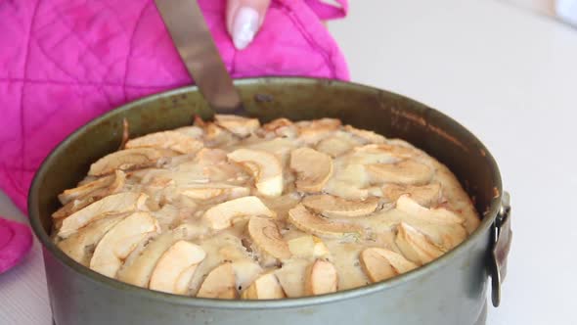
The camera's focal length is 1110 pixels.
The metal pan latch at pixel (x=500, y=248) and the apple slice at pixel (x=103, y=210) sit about 20.8 centimetres from each other.
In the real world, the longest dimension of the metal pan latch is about 5.7 centimetres.
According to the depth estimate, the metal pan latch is 55.0 centimetres from the camera.
